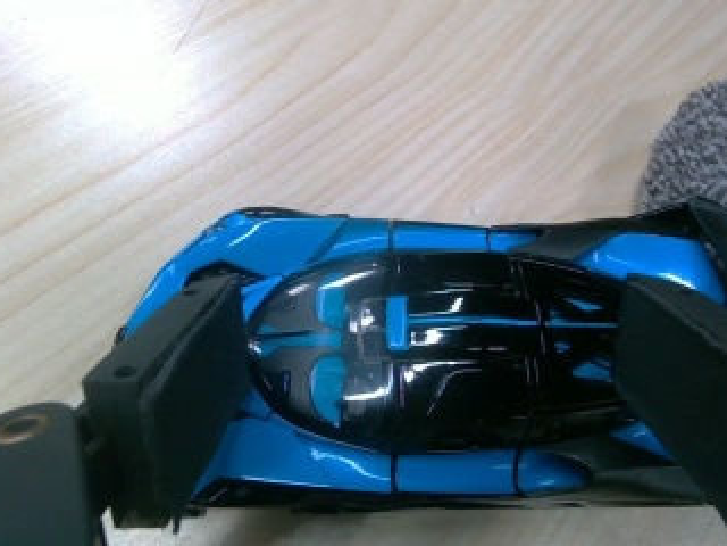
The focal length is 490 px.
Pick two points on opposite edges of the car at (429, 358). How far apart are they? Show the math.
Physical span ≈ 6.3 cm
Edges: (428, 223), (432, 503)
Span in pixels = √((432 − 428)² + (503 − 223)²) = 280 px
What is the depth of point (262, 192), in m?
0.152
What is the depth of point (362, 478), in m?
0.093
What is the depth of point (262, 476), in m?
0.087
